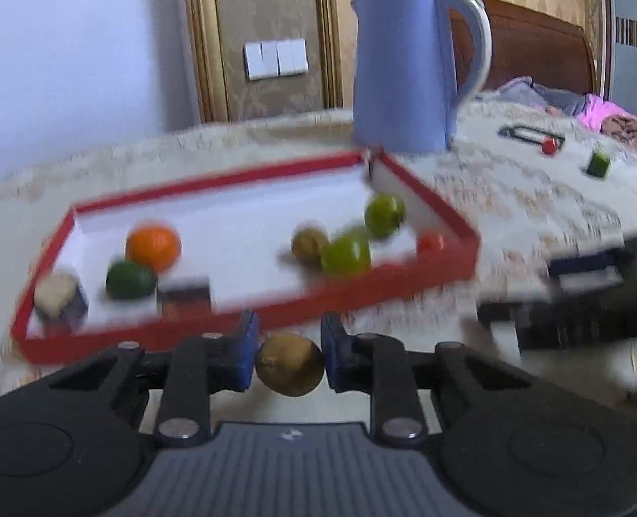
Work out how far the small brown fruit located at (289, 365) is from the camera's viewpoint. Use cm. The small brown fruit located at (289, 365) sits about 12.6 centimeters away.
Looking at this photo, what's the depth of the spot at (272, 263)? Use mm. Depth: 283 millimeters.
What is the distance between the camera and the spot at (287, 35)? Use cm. About 84.8 centimeters from the camera.
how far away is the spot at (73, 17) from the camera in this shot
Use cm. Estimated at 62.0 centimeters.
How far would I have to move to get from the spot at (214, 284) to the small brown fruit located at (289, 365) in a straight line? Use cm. I get 15.2 centimeters.
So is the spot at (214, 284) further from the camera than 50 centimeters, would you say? nope
